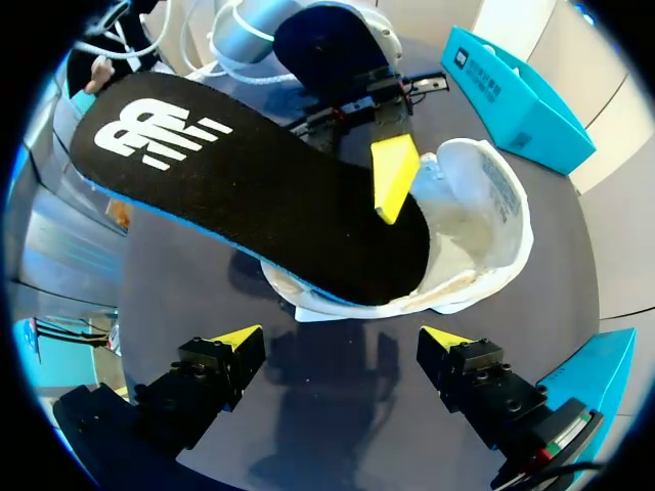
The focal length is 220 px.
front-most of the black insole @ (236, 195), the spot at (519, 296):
the black insole @ (236, 195)
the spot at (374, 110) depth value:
11.3 cm
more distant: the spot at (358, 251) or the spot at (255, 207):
the spot at (358, 251)
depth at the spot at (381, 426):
17.3 cm
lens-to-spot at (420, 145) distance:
27.2 cm
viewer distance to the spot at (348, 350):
19.8 cm
